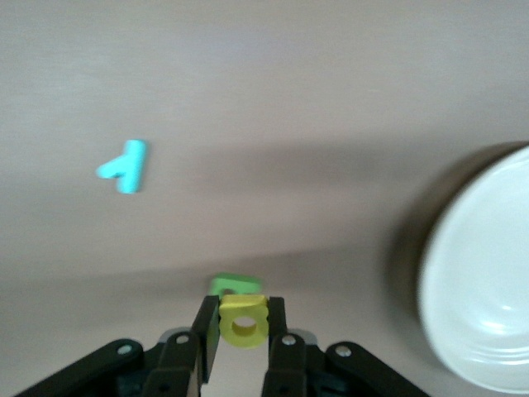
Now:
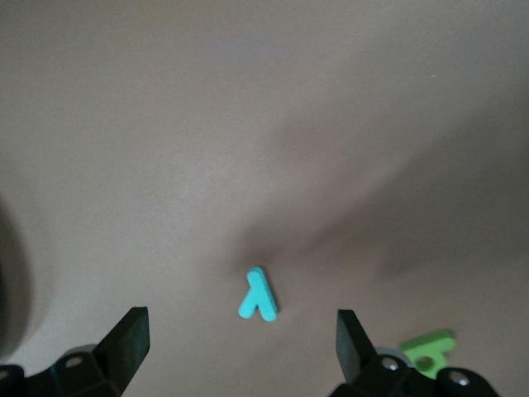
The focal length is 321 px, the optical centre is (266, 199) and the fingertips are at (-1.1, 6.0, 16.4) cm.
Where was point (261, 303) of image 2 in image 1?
[124, 174]
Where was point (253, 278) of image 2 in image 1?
[133, 147]
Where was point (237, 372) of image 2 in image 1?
[60, 222]
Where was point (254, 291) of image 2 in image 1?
[126, 159]
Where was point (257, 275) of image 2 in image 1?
[138, 147]
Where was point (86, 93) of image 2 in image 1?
out of view
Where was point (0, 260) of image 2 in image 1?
out of view
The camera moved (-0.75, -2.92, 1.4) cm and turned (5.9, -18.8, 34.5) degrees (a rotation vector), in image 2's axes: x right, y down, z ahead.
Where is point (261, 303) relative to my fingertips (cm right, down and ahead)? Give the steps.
Same point in image 1: (124, 174)
Lens distortion: small
Corrected for the turn = (124, 174) rotated by (-5.9, 18.8, -34.5) degrees = (250, 255)
Disparity in y = 255 - 303 = -48 px
Pixels from centre = 255 - 199 = 56 px
Depth = (focal length * move down - pixels from centre * move ahead) / disparity = (321 * (-2.92) - 56 * 1.4) / (-48) = (-937.32 - 78.4) / (-48) = -1015.72 / (-48) = 21.2 cm
Right of the camera = (x - centre x) * depth / focal length = (261 - 266) * 21.2 / 321 = -0.3 cm
Down from the camera = (y - centre y) * depth / focal length = (303 - 199) * 21.2 / 321 = 6.9 cm
Offset = (right, down, depth) - fingertips = (-0.3, 6.9, 21.2) - (-1.1, 6.0, 16.4) = (0.8, 0.9, 4.8) cm
Is that point where the fingertips would close? no
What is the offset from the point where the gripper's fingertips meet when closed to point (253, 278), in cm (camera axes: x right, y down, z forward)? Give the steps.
Same point in image 1: (133, 147)
Lens distortion: small
Corrected for the turn = (133, 147) rotated by (-5.9, 18.8, -34.5) degrees = (244, 230)
Disparity in y = 230 - 278 = -48 px
Pixels from centre = 230 - 199 = 31 px
Depth = (focal length * move down - pixels from centre * move ahead) / disparity = (321 * (-2.92) - 31 * 1.4) / (-48) = (-937.32 - 43.4) / (-48) = -980.72 / (-48) = 20.4 cm
Right of the camera = (x - centre x) * depth / focal length = (253 - 266) * 20.4 / 321 = -0.8 cm
Down from the camera = (y - centre y) * depth / focal length = (278 - 199) * 20.4 / 321 = 5.0 cm
Offset = (right, down, depth) - fingertips = (-0.8, 5.0, 20.4) - (-1.1, 6.0, 16.4) = (0.3, -1.0, 4.0) cm
Is that point where the fingertips would close? no
